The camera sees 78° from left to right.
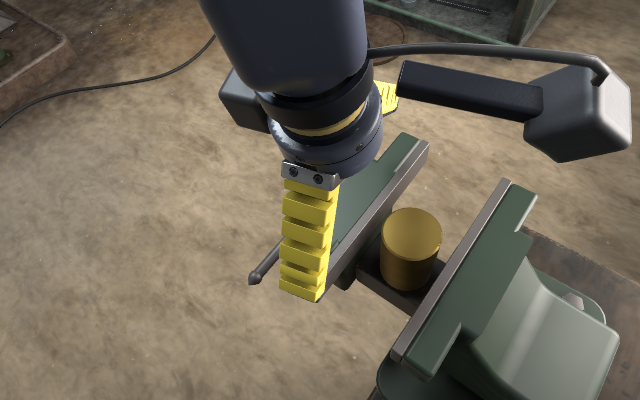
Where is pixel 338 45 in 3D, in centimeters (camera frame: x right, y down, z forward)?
(0.5, -4.4, 11.1)

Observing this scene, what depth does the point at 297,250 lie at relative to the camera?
0.642 feet

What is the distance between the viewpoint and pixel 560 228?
4.298 feet

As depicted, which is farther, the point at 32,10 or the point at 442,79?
the point at 32,10

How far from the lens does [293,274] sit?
20.5 cm

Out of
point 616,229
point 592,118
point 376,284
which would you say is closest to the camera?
point 592,118

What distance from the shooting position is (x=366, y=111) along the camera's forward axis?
0.16m

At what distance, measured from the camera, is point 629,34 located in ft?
5.77

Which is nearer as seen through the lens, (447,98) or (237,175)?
(447,98)

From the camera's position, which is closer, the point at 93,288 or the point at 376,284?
the point at 376,284

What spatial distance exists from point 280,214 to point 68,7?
2.10 meters

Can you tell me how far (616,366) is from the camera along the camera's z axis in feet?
1.03

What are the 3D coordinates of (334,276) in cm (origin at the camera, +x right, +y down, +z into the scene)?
(1.0, 5.1, 26.4)

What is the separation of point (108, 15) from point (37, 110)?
76.6 centimetres

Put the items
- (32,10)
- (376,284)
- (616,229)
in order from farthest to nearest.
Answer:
(32,10), (616,229), (376,284)

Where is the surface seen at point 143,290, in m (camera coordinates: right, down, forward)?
(-0.608, 0.312, 1.357)

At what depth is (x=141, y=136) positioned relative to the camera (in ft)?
5.76

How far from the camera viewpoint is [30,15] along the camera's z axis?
2.19 metres

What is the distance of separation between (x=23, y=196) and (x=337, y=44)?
1.97 m

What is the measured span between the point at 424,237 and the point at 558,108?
0.15 m

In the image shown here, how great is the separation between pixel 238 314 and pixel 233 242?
265 millimetres

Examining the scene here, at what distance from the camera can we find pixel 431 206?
140.7 centimetres

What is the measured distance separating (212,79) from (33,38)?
105.8 centimetres
